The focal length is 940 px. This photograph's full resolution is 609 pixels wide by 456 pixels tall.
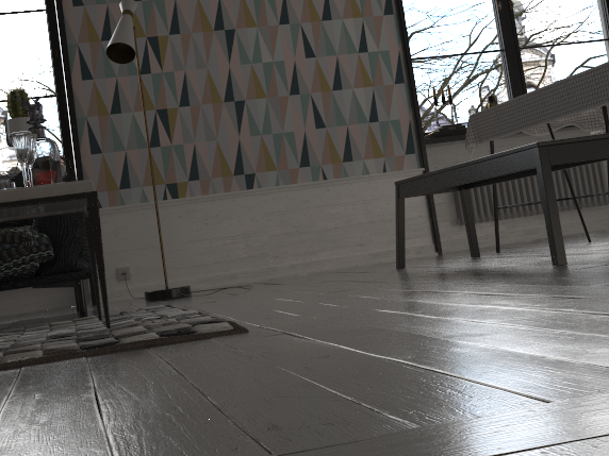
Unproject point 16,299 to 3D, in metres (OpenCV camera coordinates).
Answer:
(-1.87, 0.47, 6.05)

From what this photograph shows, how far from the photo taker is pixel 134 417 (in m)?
1.33

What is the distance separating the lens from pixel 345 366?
61.8 inches

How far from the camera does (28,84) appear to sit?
117ft

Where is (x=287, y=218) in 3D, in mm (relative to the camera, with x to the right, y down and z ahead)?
(-111, -65, 6233)

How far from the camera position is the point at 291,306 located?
322 centimetres

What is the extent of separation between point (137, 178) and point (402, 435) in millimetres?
5170

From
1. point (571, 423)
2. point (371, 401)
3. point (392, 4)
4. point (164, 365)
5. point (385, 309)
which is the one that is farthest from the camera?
point (392, 4)

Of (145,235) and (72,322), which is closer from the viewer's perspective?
(72,322)

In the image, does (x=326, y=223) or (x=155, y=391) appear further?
(x=326, y=223)

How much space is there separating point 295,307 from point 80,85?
11.0 ft

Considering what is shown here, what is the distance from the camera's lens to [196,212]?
20.0ft

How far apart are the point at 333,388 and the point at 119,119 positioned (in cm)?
488

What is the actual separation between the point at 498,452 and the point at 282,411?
1.31ft

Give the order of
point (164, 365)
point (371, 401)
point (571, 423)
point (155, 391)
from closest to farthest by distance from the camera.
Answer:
point (571, 423)
point (371, 401)
point (155, 391)
point (164, 365)

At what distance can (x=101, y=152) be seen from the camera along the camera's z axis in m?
5.95

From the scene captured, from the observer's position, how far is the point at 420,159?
21.3ft

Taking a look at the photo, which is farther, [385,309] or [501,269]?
[501,269]

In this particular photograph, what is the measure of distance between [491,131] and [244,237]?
6.01 feet

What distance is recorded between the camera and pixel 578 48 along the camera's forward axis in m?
41.7

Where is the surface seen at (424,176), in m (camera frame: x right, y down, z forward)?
(0.58, -0.25, 4.61)

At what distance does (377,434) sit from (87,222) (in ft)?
9.35

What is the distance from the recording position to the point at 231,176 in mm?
6156
